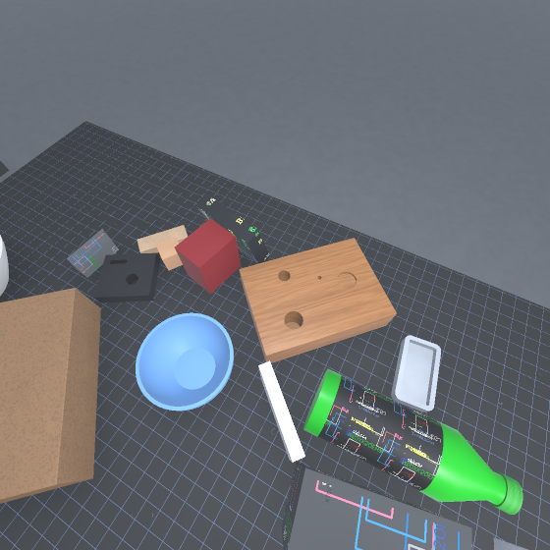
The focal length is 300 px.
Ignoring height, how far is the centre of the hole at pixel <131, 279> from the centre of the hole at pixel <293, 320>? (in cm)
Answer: 23 cm
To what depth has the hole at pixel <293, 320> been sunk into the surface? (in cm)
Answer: 4 cm
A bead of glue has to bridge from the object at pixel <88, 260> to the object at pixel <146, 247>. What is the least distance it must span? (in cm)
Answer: 3 cm
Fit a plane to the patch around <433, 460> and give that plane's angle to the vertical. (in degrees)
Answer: 76°
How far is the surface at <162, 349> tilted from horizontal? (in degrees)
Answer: 59°
